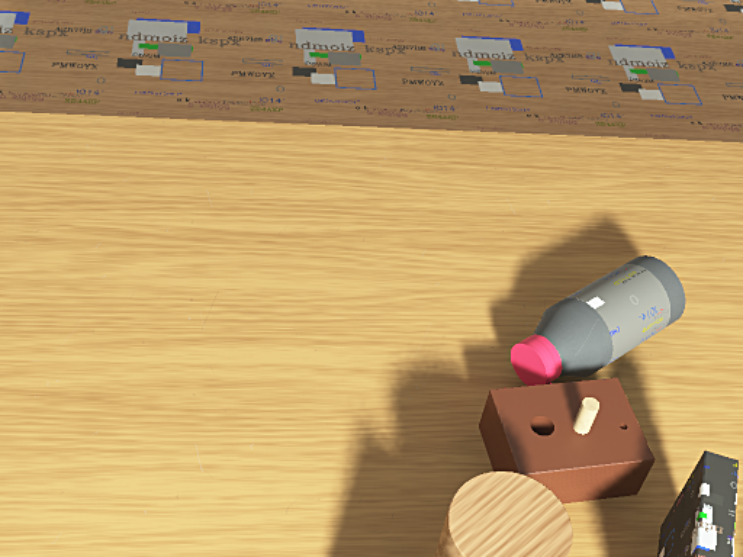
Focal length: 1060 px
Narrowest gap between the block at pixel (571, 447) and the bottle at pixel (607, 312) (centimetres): 0.9
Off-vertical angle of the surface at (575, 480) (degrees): 0
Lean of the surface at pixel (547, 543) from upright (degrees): 90
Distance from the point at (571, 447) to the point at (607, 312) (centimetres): 9.9
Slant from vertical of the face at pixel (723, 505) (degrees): 90
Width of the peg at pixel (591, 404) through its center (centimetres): 0.9
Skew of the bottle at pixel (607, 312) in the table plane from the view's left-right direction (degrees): 39
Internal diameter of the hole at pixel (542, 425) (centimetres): 1.4
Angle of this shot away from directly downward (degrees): 45
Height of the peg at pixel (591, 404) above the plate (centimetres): 2.1
